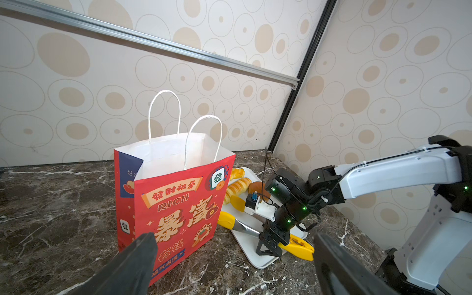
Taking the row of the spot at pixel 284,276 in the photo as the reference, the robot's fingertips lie above it.
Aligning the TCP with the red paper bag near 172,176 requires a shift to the left.
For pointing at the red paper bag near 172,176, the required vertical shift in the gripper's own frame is down.
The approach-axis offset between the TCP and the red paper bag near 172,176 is 15.6 cm.
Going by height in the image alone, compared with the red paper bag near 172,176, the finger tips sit lower.
